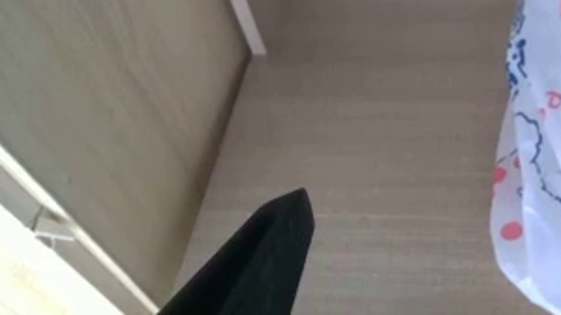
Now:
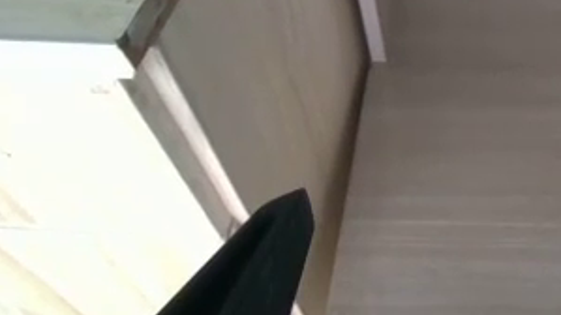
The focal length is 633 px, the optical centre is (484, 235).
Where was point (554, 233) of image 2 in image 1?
[407, 224]
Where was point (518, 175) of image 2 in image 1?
[381, 167]
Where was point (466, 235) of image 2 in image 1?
[319, 226]
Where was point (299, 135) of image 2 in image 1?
[140, 126]
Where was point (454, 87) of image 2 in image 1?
[331, 80]
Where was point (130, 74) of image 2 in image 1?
out of view
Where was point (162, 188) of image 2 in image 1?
out of view
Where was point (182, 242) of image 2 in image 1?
out of view
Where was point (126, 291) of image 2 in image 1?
out of view
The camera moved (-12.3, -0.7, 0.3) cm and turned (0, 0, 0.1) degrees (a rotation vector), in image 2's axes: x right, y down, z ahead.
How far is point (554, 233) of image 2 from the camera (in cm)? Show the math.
Same point in image 1: (407, 224)
Lens distortion: small
With the camera's turn undone = (407, 224) rotated by (0, 0, -0.1) degrees = (407, 224)
Shift in x = 407 - 554 = -147 px
Pixels from centre = 407 - 484 = -77 px
Depth = (focal length * move right - pixels from centre * move ahead) / shift = (633 * (-12.3) - (-77) * 0.3) / (-147) = (-7785.9 - (-23.1)) / (-147) = -7762.8 / (-147) = 52.8 cm
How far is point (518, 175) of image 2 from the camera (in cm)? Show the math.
Same point in image 1: (381, 167)
Lens distortion: small
With the camera's turn undone = (381, 167) rotated by (0, 0, -0.1) degrees = (381, 167)
Shift in x = 381 - 518 = -137 px
Pixels from centre = 381 - 484 = -103 px
Depth = (focal length * move right - pixels from centre * move ahead) / shift = (633 * (-12.3) - (-103) * 0.3) / (-137) = (-7785.9 - (-30.9)) / (-137) = -7755 / (-137) = 56.6 cm
